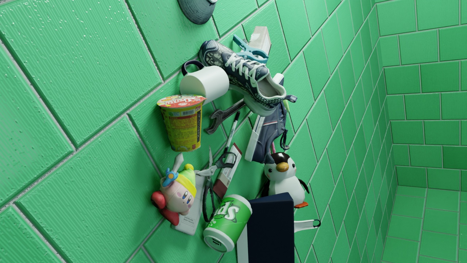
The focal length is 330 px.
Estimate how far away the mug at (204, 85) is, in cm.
80.7
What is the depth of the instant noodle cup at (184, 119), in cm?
74.5
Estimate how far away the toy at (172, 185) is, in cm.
74.9
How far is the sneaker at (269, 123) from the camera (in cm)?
102.8
